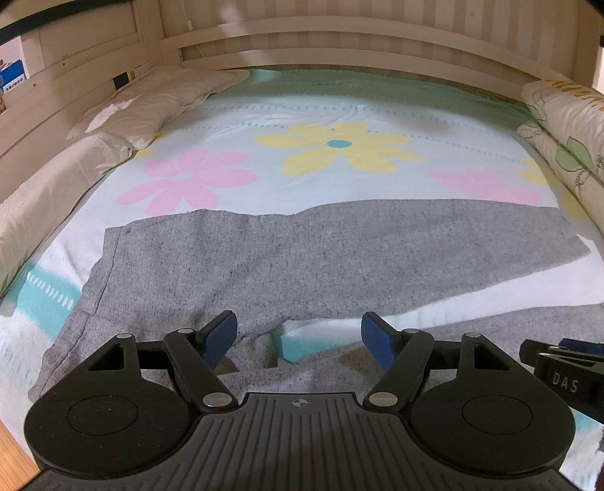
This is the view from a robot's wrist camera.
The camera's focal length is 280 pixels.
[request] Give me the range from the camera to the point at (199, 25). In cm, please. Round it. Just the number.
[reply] 89
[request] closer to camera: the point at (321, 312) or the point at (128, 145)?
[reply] point at (321, 312)
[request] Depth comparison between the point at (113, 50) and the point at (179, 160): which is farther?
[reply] point at (113, 50)
